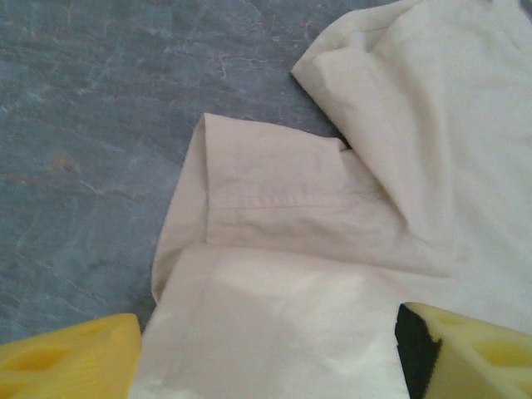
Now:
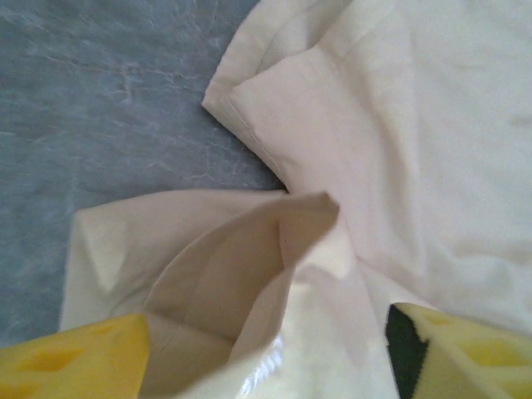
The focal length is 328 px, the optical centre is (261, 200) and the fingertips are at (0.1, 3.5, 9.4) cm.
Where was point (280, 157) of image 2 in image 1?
[342, 104]
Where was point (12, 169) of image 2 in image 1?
[158, 120]
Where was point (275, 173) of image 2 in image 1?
[329, 118]
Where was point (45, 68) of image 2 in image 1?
[174, 60]
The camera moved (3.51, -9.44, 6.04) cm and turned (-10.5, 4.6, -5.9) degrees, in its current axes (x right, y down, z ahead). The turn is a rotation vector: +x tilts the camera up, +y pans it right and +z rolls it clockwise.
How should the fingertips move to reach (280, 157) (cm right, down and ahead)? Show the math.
Same point in image 1: (342, 104)
Lens distortion: small
Corrected for the turn = (342, 104) rotated by (10.5, -4.6, 5.9) degrees = (332, 45)
Shift in y = 45 - 157 = -112 px
Pixels from centre = 45 - 200 = -155 px
Depth = (focal length * move down - pixels from centre * move ahead) / shift = (328 * (-9.44) - (-155) * 6.04) / (-112) = (-3096.32 - (-936.2)) / (-112) = -2160.12 / (-112) = 19.3 cm
Right of the camera = (x - centre x) * depth / focal length = (280 - 261) * 19.3 / 328 = 1.1 cm
Down from the camera = (y - centre y) * depth / focal length = (157 - 200) * 19.3 / 328 = -2.5 cm
From the fingertips = (right, down, depth) - fingertips = (1.1, -2.5, 19.3) - (0.1, 3.5, 9.4) = (1.0, -6.0, 9.9) cm
Would the fingertips close on that exact spot? no
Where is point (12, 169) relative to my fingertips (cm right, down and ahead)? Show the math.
Same point in image 1: (158, 120)
Lens distortion: small
Corrected for the turn = (158, 120) rotated by (10.5, -4.6, 5.9) degrees = (133, 36)
Shift in y = 36 - 169 = -133 px
Pixels from centre = 36 - 200 = -164 px
Depth = (focal length * move down - pixels from centre * move ahead) / shift = (328 * (-9.44) - (-164) * 6.04) / (-133) = (-3096.32 - (-990.56)) / (-133) = -2105.76 / (-133) = 15.8 cm
Right of the camera = (x - centre x) * depth / focal length = (12 - 261) * 15.8 / 328 = -12.0 cm
Down from the camera = (y - centre y) * depth / focal length = (169 - 200) * 15.8 / 328 = -1.5 cm
From the fingertips = (right, down, depth) - fingertips = (-12.0, -1.5, 15.8) - (0.1, 3.5, 9.4) = (-12.1, -5.0, 6.4) cm
Would the fingertips close on that exact spot? no
